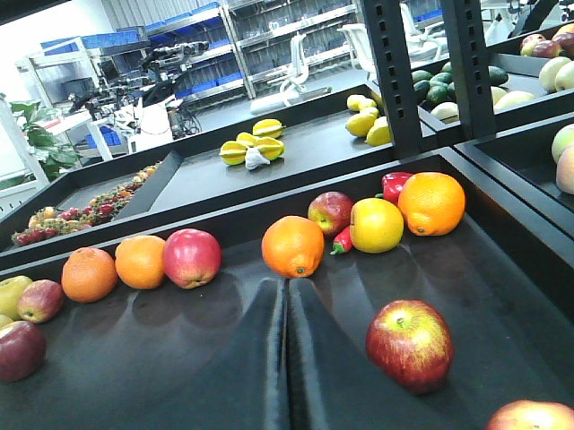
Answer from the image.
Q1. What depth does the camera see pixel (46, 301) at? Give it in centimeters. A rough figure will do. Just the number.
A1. 78

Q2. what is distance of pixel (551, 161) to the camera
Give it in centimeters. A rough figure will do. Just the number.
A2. 77

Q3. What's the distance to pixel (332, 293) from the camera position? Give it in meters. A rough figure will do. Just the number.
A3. 0.62

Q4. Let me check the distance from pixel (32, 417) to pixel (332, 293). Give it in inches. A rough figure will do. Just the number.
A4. 16

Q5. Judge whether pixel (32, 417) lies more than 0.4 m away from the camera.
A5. yes

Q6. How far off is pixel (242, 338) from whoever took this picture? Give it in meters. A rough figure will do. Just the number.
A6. 0.09

